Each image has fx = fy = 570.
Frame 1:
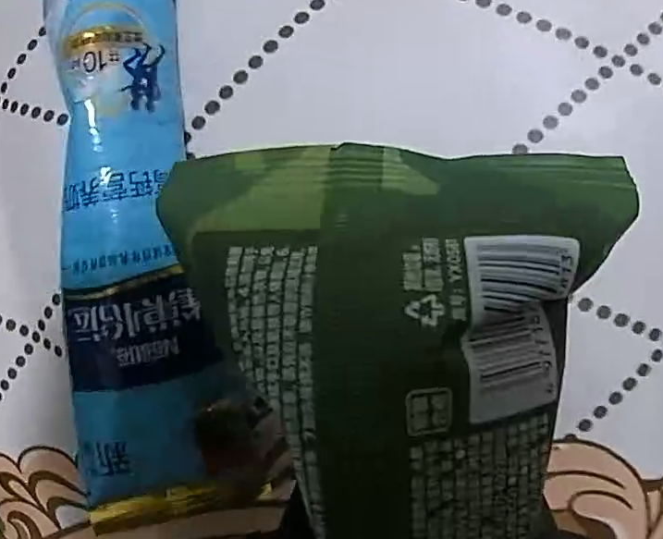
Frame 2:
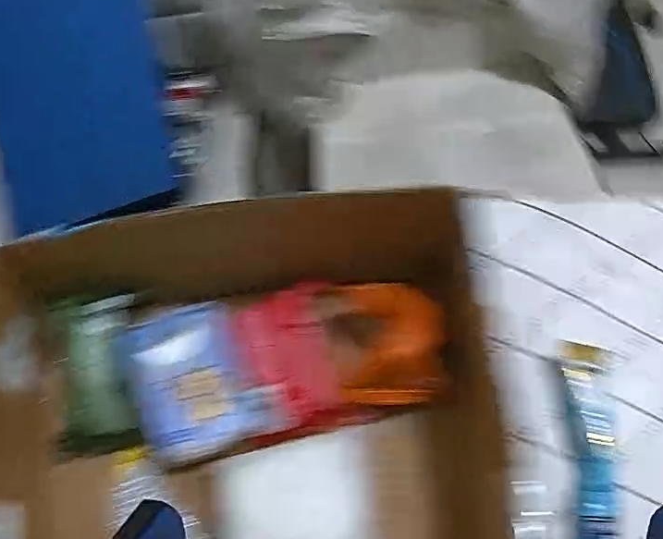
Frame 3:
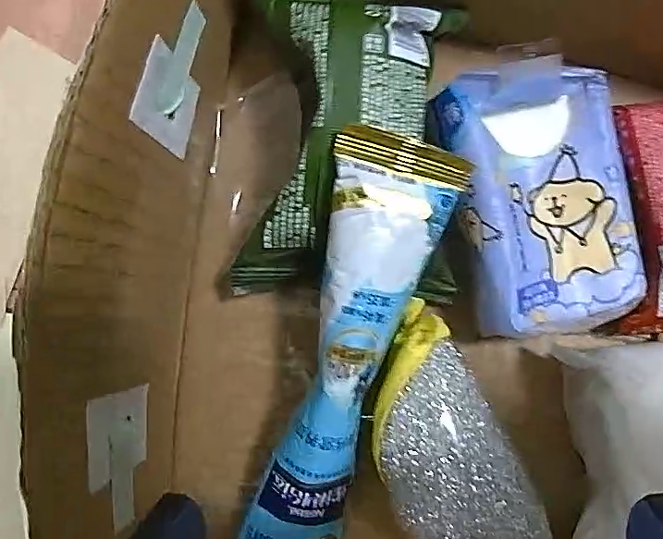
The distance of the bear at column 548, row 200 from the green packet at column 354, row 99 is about 78 mm.
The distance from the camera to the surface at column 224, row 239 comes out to 228 mm.
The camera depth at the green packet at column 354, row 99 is 176 mm.
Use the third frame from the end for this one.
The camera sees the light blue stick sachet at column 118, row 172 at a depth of 103 mm.
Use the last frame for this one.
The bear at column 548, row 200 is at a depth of 191 mm.
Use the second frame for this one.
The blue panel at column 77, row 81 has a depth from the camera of 774 mm.
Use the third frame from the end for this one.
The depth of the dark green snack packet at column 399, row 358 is 65 mm.
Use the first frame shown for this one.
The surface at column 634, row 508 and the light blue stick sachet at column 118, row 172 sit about 121 mm from each other.
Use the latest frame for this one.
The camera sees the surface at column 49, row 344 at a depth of 137 mm.
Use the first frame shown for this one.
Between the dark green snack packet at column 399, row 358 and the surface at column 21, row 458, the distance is 104 mm.
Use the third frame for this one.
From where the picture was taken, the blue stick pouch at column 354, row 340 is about 176 mm away.
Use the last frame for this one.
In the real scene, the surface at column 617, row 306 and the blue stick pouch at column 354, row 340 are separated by 103 mm, point to point.
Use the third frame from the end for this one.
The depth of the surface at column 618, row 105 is 90 mm.
